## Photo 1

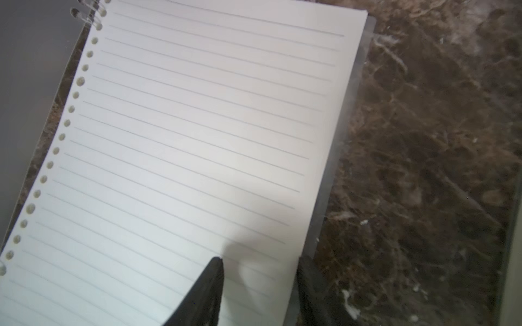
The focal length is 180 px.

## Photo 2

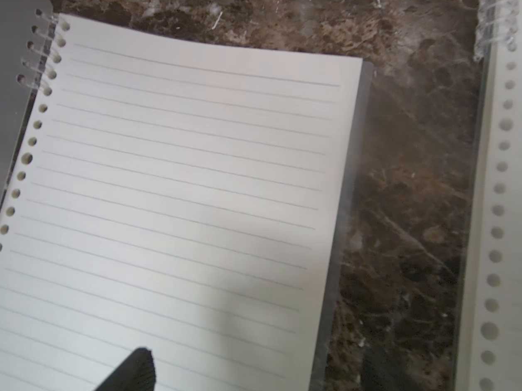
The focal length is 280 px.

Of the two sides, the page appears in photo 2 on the left.
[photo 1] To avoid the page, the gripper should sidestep right.
